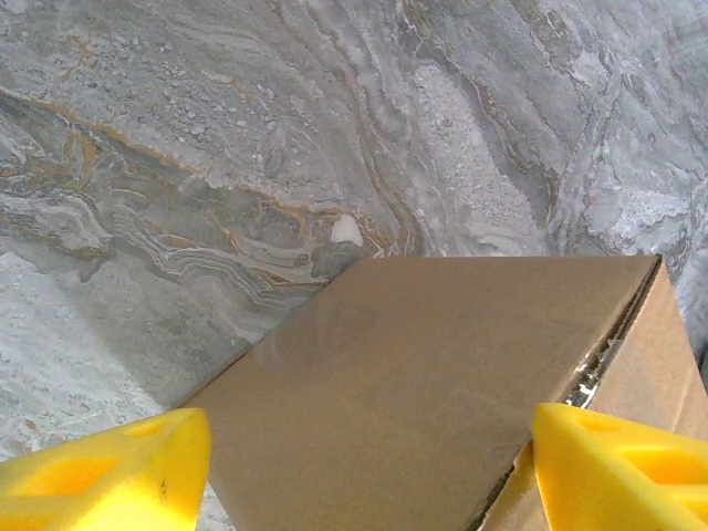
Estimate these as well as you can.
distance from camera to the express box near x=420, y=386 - 12.3 cm
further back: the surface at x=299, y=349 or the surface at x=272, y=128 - the surface at x=272, y=128
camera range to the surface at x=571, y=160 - 37.1 cm
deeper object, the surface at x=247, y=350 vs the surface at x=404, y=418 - the surface at x=247, y=350
